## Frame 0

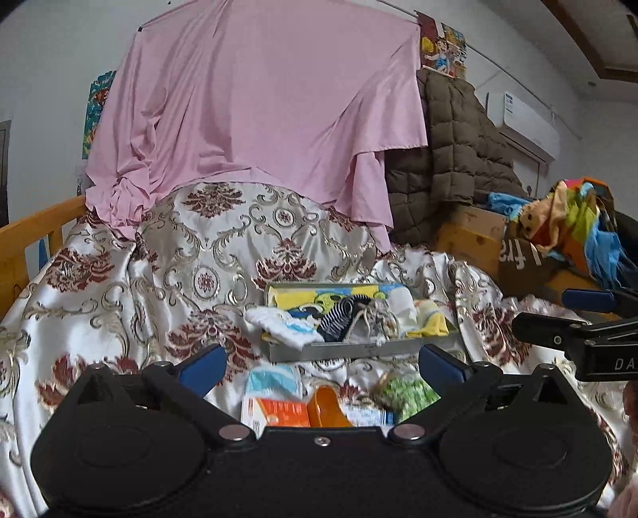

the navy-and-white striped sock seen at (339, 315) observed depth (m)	0.525
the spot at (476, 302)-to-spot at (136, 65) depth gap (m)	0.140
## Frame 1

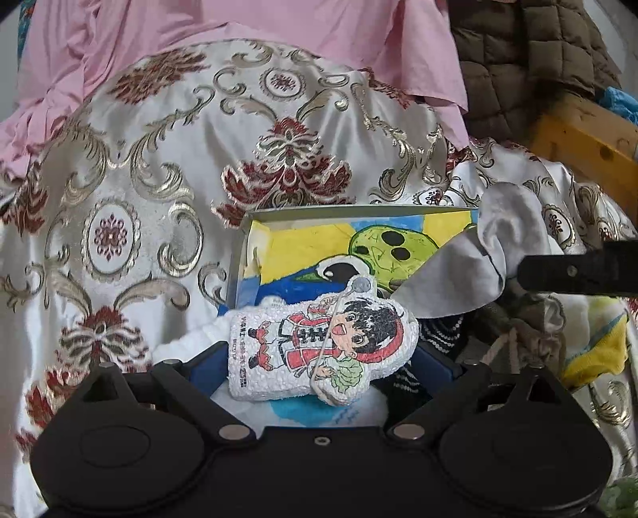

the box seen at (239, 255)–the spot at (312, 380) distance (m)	0.183
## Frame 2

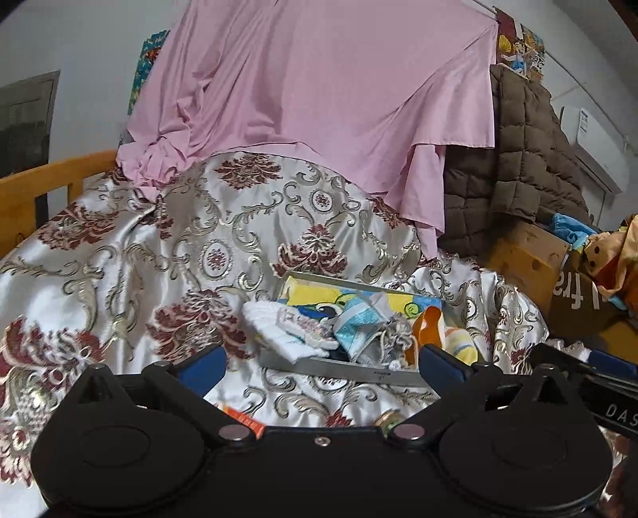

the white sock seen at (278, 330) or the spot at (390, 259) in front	white sock seen at (278, 330)
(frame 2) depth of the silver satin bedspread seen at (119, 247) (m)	0.356
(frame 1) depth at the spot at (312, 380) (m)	0.117
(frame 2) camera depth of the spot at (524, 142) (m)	0.612
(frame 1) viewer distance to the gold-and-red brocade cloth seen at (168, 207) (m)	0.262
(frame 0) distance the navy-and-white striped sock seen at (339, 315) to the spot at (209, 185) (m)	0.564
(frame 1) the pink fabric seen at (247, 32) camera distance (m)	0.390
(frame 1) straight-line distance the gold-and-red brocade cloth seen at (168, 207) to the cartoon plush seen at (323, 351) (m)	0.229
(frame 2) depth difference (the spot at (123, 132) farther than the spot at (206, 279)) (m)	0.410
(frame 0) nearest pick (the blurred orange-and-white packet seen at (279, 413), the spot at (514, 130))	blurred orange-and-white packet seen at (279, 413)
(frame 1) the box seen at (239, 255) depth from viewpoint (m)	0.273
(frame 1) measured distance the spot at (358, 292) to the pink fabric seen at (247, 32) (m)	0.530
